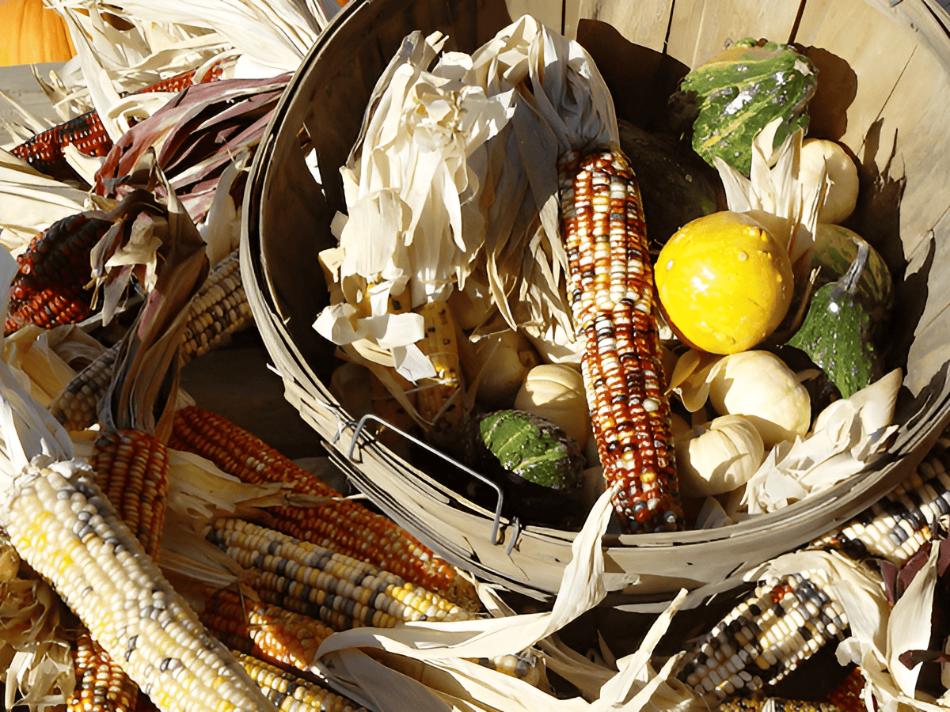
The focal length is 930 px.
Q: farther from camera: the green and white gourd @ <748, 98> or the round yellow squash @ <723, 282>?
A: the green and white gourd
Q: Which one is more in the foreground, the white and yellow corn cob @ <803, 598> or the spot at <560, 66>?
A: the white and yellow corn cob @ <803, 598>
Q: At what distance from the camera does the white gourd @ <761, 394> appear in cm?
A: approx. 45.5cm
